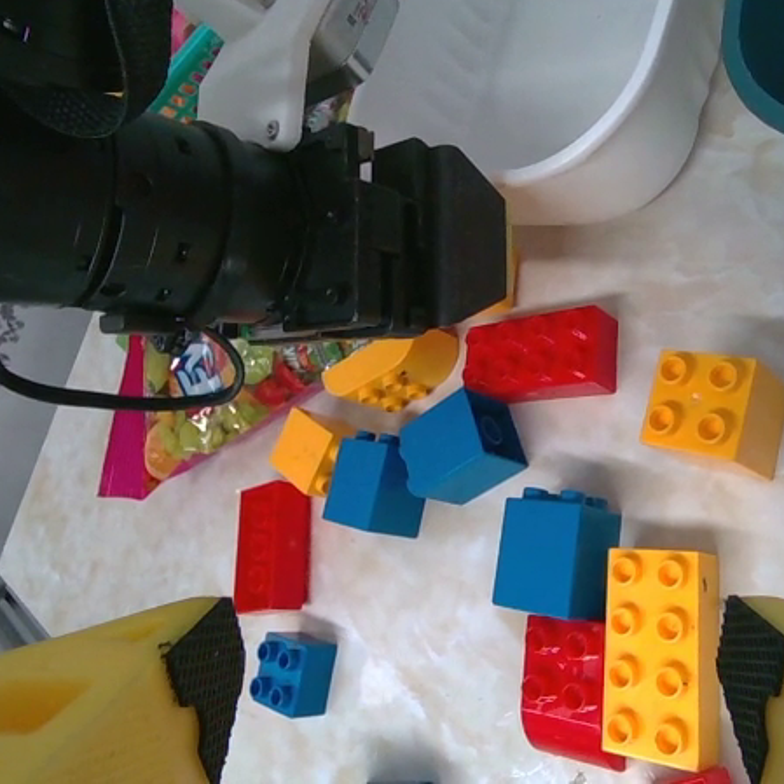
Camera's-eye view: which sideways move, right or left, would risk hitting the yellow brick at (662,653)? right
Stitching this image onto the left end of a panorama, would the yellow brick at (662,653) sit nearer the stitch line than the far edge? yes
